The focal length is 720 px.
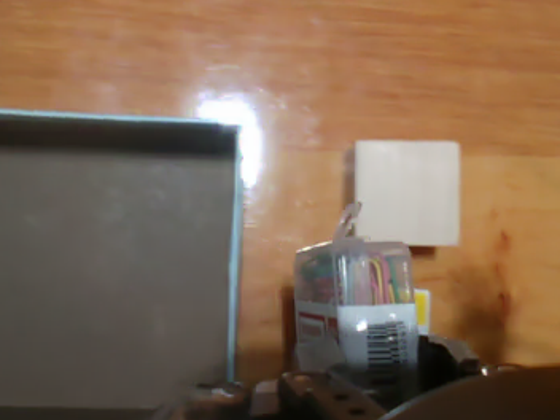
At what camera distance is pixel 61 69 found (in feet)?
1.25

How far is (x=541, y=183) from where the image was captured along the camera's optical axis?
39.5 centimetres

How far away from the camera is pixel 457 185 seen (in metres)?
0.34

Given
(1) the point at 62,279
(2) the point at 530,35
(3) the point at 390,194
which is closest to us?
(3) the point at 390,194

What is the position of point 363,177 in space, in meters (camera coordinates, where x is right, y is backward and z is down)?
(0.039, -0.339, -0.015)

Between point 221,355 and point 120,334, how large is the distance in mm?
54

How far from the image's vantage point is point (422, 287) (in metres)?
0.39

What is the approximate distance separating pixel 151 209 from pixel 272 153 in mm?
71

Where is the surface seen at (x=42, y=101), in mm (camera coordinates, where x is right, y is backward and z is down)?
(-127, -380, -58)

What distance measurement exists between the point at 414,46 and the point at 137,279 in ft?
0.64

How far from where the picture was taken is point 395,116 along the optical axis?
0.39 meters

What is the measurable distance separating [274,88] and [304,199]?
6.2cm

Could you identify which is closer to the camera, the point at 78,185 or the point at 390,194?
the point at 390,194

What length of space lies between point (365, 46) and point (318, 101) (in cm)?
3.9

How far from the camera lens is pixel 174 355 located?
376mm

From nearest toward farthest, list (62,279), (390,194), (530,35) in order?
(390,194) → (62,279) → (530,35)

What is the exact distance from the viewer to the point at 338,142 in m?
0.39

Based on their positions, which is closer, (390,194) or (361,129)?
(390,194)

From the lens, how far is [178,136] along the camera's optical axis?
34.2cm

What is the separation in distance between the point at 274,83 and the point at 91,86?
0.10 metres

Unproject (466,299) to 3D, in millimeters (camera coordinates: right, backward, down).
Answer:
(100, -390, 48)

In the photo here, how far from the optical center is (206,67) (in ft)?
1.27
